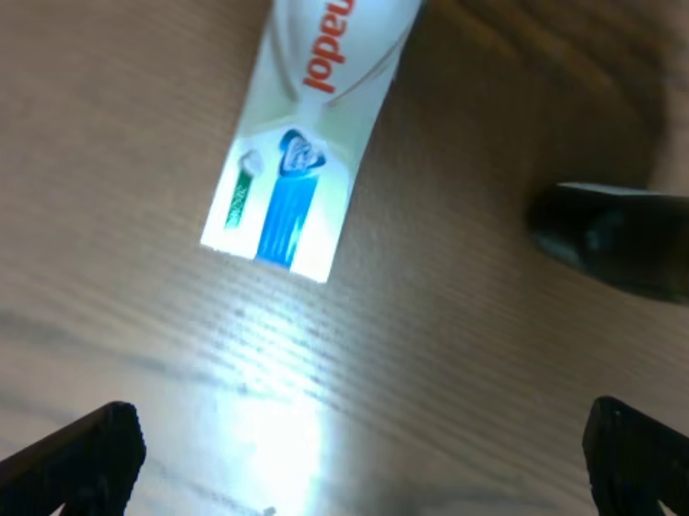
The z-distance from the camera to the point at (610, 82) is 19.4 centimetres.
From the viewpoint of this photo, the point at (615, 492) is 8.5 centimetres away.
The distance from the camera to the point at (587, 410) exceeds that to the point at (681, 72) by 3.4 centimetres.
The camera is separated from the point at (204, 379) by 22.1 centimetres.
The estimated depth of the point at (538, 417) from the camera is 22.7 centimetres.
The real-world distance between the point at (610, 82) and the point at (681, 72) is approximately 3.0 centimetres.
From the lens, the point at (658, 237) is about 13.3 centimetres away.
